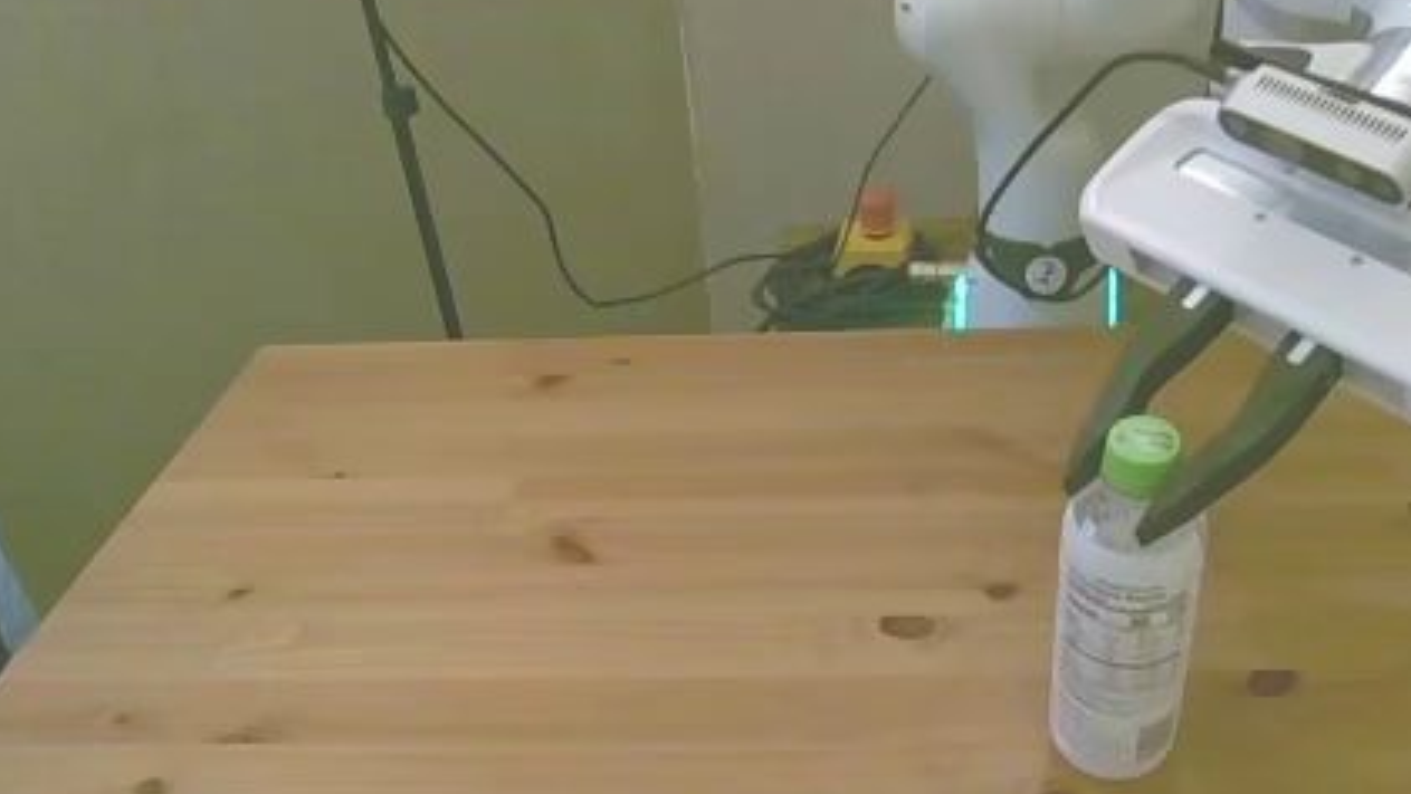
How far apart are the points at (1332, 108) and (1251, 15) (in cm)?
9.5
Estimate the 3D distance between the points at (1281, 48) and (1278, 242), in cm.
12.3
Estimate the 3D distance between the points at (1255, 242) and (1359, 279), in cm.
4.5
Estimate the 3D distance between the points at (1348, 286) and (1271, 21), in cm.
15.1
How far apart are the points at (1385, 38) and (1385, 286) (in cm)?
11.0
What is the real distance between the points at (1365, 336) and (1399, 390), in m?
0.03
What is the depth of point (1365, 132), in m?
0.51
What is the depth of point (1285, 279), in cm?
51.3
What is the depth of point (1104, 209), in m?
0.56
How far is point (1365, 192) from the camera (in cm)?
50.8
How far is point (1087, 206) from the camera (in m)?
0.57
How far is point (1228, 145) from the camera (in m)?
0.55
